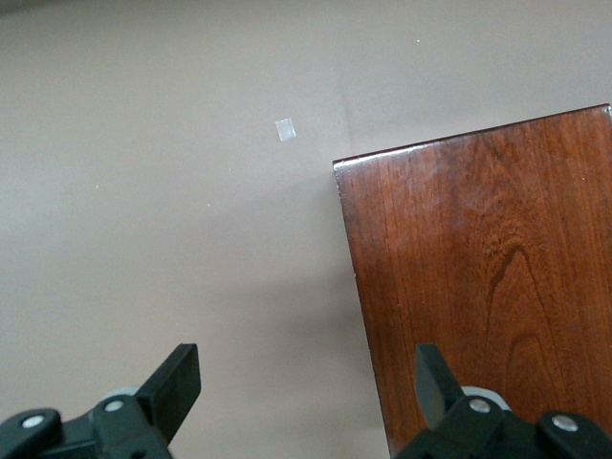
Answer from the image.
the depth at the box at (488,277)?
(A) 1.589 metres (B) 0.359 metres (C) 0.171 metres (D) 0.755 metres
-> (B)
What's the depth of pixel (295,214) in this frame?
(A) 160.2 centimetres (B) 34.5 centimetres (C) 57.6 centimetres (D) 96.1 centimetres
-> (C)
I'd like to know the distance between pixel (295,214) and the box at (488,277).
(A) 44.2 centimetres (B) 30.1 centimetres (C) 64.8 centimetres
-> (B)
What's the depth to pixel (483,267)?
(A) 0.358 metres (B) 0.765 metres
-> (A)
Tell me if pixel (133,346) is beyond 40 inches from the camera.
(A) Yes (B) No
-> (B)
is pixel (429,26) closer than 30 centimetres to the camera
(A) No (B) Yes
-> (A)
